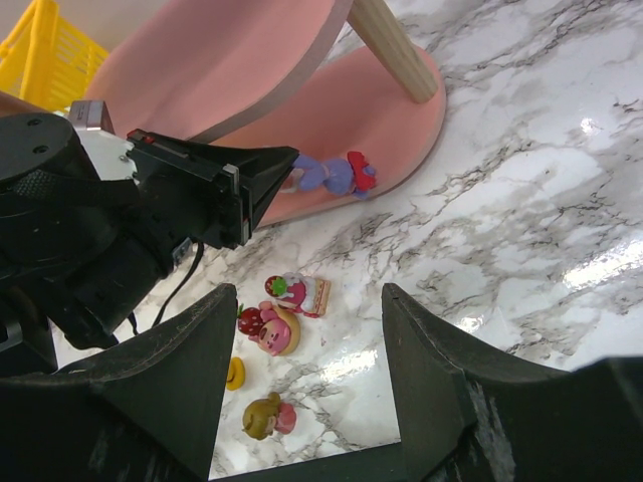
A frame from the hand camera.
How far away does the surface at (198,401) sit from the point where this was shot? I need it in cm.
10cm
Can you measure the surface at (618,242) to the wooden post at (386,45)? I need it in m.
0.23m
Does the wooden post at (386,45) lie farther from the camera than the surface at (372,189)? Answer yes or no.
no
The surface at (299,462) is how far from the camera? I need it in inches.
16in
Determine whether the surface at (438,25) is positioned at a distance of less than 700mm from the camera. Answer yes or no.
yes
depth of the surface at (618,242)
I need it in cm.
29cm
